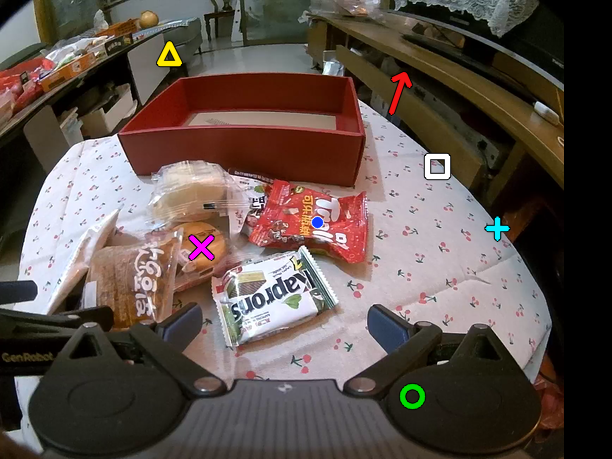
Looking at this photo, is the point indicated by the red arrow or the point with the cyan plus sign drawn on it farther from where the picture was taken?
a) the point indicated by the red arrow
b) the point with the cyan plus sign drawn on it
a
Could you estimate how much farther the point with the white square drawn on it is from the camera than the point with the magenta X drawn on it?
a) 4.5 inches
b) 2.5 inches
a
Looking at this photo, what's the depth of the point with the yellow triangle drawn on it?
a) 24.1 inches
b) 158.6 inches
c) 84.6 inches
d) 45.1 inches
d
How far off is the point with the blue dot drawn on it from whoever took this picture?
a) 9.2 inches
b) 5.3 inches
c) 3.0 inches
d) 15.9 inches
a
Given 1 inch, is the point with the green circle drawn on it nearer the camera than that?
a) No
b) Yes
a
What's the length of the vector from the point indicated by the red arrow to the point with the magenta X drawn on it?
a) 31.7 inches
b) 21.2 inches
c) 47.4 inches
b
